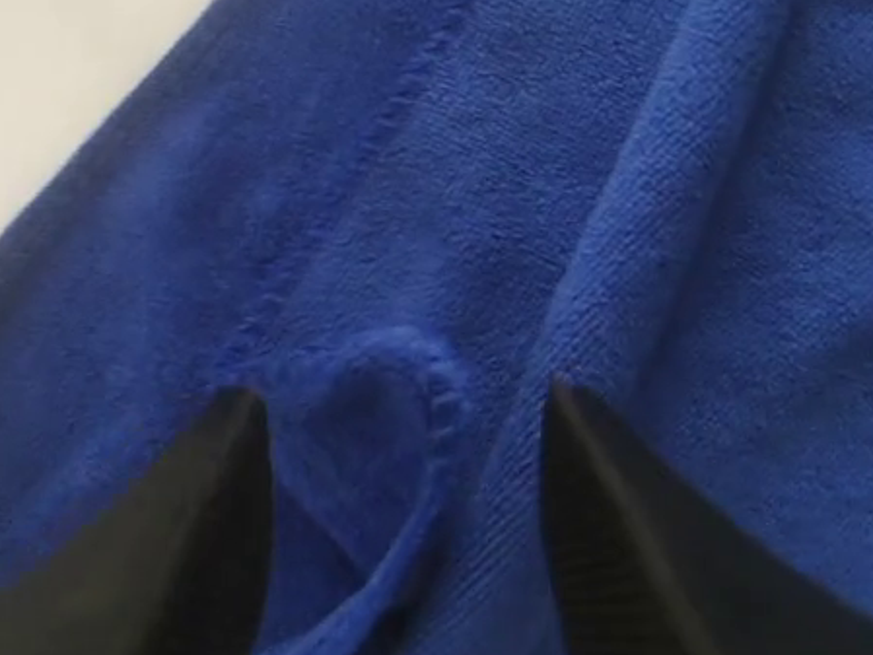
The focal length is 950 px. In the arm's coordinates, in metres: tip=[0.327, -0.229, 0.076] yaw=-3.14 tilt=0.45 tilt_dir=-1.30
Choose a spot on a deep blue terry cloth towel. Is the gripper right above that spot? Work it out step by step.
Deep blue terry cloth towel: pixel (611, 88)
Where the gripper would land: (432, 405)
Error right in the picture ≈ 0.032 m
Error up in the picture ≈ 0.057 m
Picture right, in the arm's axes = (cos(yaw), sin(yaw)) = (cos(-3.14), sin(-3.14)) = (-1.000, -0.002)
Picture up, in the arm's axes = (-sin(yaw), cos(yaw)) = (0.002, -1.000)
Move = error right · picture right + error up · picture up = 0.032 · (-1.000, -0.002) + 0.057 · (0.002, -1.000) = (-0.032, -0.057) m
New position = tip + move = (0.327, -0.229) + (-0.032, -0.057) = (0.295, -0.286) m
Distance to move = √((-0.032)² + (-0.057)²) = 0.065 m
Lined up (within 0.02 m)? 0.065 ≥ 0.02, so no
